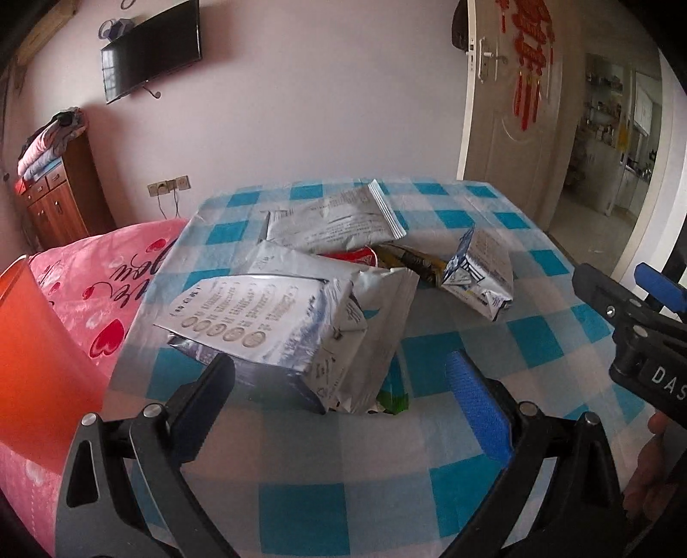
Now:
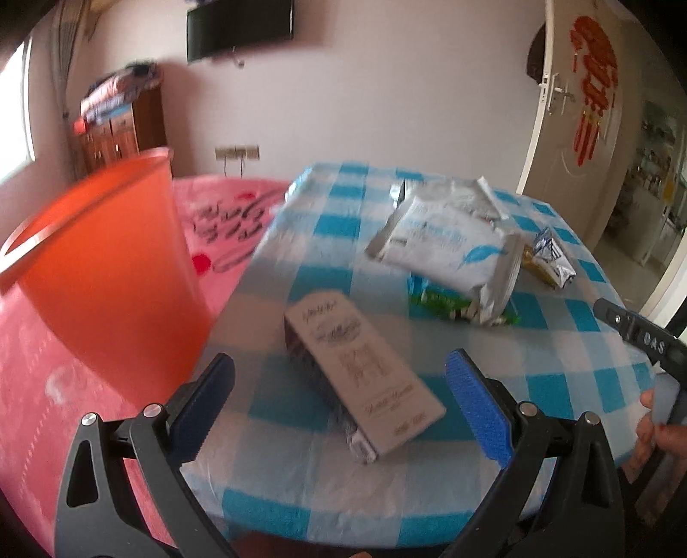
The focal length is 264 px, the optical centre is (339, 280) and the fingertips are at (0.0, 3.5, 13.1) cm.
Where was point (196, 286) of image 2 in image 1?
[89, 373]
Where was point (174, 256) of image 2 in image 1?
[54, 352]
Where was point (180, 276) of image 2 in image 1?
[67, 369]
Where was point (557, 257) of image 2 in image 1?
[481, 279]
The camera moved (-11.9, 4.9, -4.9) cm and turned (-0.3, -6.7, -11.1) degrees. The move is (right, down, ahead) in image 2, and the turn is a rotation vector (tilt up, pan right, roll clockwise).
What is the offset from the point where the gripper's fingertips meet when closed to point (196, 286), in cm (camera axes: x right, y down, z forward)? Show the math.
Match in image 1: (89, 373)
Lens distortion: too large to triangulate
Depth by eye ≈ 26.5 cm
Right of the camera ≈ -16.1 cm
Down from the camera ≈ 0.7 cm
From the fingertips = (right, down, depth) - fingertips = (-16.1, 0.7, 26.5) - (0.0, 3.5, 13.1) = (-16.1, -2.8, 13.4) cm
Would closing now pinch that exact spot? no
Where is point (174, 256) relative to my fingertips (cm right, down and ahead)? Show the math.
Match in image 1: (54, 352)
Lens distortion: too large to triangulate
Depth by eye ≈ 21.0 cm
Right of the camera ≈ -15.3 cm
Down from the camera ≈ -2.2 cm
From the fingertips = (right, down, depth) - fingertips = (-15.3, -2.2, 21.0) - (0.0, 3.5, 13.1) = (-15.3, -5.7, 7.9) cm
Would closing now pinch that exact spot? no
